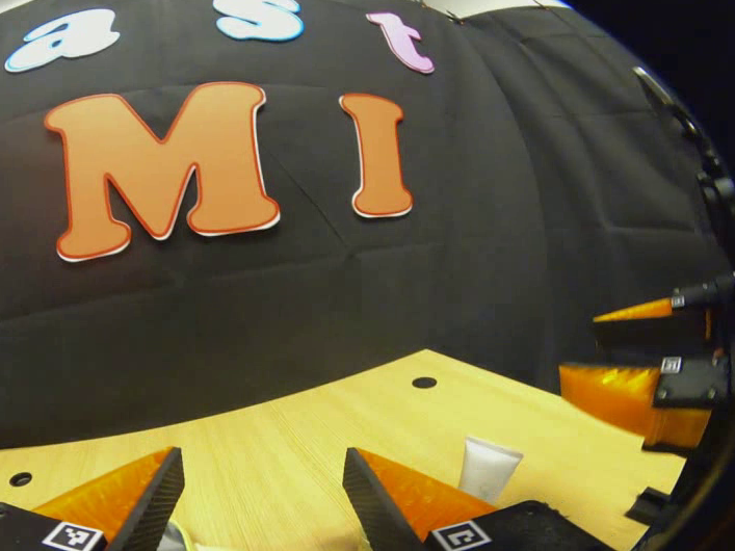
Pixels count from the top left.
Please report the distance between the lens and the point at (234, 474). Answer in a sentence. The point at (234, 474) appears at a camera distance of 411mm.
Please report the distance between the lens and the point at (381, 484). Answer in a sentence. The point at (381, 484) appears at a camera distance of 101mm.
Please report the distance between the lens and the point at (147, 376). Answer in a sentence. The point at (147, 376) appears at a camera distance of 482mm.
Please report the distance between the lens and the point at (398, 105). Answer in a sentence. The point at (398, 105) appears at a camera distance of 740mm.
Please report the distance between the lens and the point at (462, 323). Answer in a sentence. The point at (462, 323) appears at a camera distance of 950mm.
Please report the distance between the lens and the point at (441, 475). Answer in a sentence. The point at (441, 475) appears at a camera distance of 407mm.
